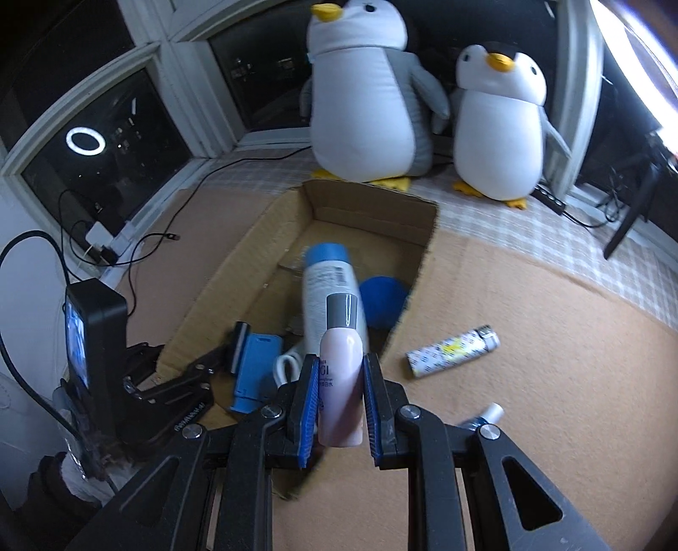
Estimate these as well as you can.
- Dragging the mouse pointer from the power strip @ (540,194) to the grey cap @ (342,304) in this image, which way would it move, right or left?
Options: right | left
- left
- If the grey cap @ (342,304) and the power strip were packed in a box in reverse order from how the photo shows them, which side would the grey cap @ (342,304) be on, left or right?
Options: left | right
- right
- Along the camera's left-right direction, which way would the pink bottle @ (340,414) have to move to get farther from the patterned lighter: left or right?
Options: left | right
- left
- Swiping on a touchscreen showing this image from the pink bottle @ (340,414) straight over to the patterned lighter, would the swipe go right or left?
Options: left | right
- right
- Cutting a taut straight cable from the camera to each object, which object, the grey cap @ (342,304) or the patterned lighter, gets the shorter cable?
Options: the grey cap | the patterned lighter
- the grey cap
